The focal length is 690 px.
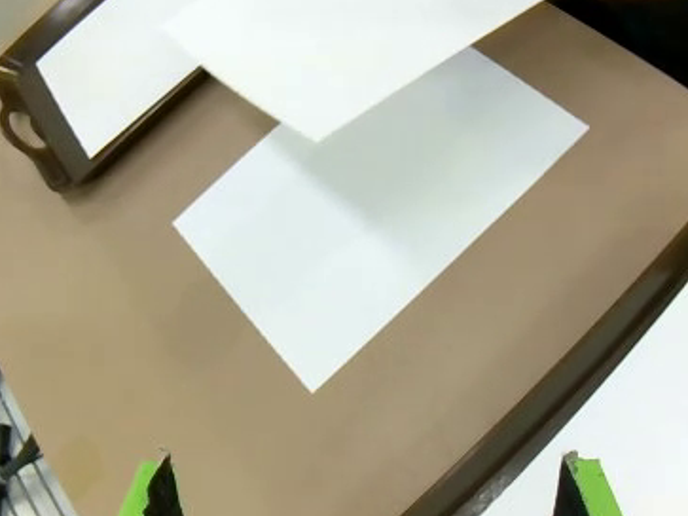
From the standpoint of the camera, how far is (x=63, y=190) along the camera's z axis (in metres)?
0.623

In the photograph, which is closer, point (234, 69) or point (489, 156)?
point (234, 69)

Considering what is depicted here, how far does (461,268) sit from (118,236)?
31.5 centimetres

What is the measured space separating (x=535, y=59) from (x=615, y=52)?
0.069 metres

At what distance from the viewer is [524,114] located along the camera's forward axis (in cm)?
52.9

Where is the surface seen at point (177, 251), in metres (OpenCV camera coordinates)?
(-0.144, -0.006, 0.578)

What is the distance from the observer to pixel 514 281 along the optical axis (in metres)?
0.478

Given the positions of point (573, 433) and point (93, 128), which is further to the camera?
point (93, 128)

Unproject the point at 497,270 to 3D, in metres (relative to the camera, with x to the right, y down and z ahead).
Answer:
(0.111, 0.009, 0.485)

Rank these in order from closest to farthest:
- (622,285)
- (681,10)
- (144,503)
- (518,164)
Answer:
(144,503)
(622,285)
(518,164)
(681,10)

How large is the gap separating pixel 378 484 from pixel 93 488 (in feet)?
0.785

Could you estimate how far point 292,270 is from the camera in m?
0.535

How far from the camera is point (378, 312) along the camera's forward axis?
501 mm

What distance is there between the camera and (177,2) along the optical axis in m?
0.707

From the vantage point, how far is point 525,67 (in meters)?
0.547

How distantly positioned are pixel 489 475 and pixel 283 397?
0.162 metres

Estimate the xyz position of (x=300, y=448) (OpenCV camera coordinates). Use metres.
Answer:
(-0.032, 0.136, 0.477)

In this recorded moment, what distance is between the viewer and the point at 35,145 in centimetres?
69.3

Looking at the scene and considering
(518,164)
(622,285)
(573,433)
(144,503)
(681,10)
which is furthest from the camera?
(681,10)

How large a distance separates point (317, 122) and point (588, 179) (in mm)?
224

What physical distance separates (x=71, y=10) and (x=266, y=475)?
0.603m

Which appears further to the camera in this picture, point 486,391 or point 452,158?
point 452,158

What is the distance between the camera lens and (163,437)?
20.18 inches
